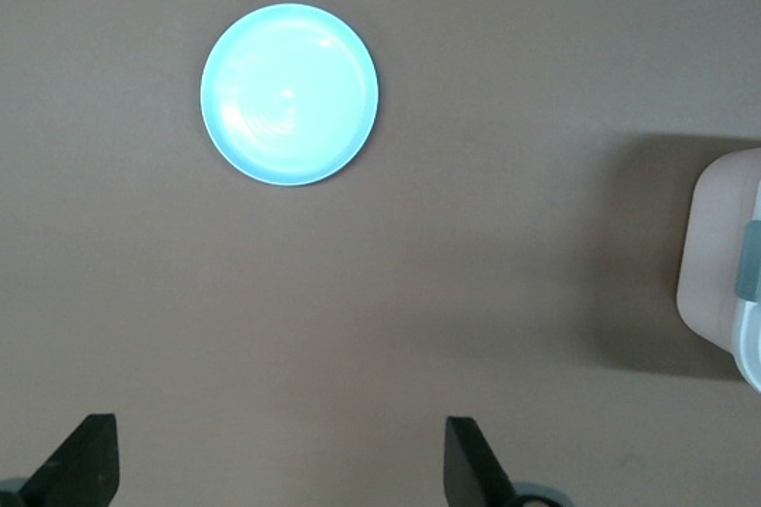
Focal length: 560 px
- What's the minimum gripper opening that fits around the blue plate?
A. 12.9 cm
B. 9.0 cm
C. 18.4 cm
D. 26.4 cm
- C
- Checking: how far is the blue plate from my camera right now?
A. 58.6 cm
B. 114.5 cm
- A
